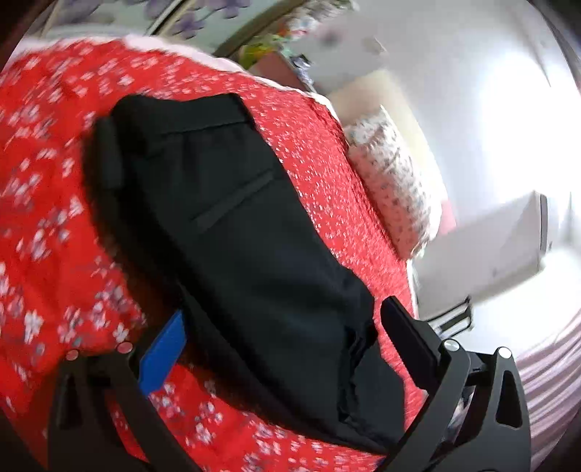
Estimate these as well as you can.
How far is the spot at pixel (434, 241) from where the picture was taken? -> Approx. 172.7 cm
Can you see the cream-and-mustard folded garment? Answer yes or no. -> No
Compute the norm of the vector from the spot at pixel (263, 209) to the spot at pixel (206, 219). -> Approx. 6.2 cm
Where in the image can you see the flowered pillow? -> (395, 186)
